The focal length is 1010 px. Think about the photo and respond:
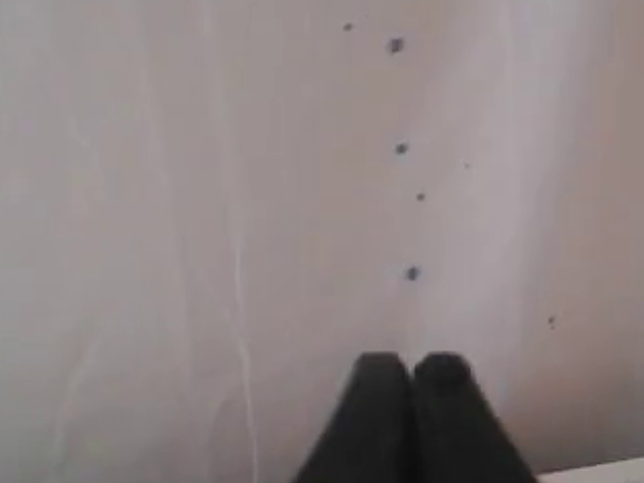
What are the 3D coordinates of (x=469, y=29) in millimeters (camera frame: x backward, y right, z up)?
(-694, 103, 147)

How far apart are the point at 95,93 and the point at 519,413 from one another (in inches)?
16.92

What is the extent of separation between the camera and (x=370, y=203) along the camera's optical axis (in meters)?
0.748

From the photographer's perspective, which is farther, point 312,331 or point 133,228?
point 312,331

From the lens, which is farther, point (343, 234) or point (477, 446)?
point (343, 234)

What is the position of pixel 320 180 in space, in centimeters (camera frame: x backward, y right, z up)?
(-73.5, -0.1, 4.4)

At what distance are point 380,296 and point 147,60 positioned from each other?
9.98 inches

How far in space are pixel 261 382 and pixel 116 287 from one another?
0.140m

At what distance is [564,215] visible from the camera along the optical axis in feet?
2.537

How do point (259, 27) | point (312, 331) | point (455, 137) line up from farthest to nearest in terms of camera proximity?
point (312, 331), point (455, 137), point (259, 27)

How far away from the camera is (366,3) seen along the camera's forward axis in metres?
0.676

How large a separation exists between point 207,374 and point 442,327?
0.611 ft

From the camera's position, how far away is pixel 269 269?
2.517 feet

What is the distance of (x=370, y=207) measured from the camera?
0.750m

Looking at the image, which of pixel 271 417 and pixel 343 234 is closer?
pixel 343 234

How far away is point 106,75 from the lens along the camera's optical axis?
2.227 ft

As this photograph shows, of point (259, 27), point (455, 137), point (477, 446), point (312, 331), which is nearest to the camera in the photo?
point (477, 446)

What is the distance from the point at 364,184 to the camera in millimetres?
740

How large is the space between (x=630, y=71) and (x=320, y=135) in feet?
0.762

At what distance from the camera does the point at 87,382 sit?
794 mm

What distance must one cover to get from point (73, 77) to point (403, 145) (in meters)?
0.231

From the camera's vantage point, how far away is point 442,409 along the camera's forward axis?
101 millimetres

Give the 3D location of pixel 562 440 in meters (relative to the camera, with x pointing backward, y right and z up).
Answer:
(-0.870, 0.205, -0.169)
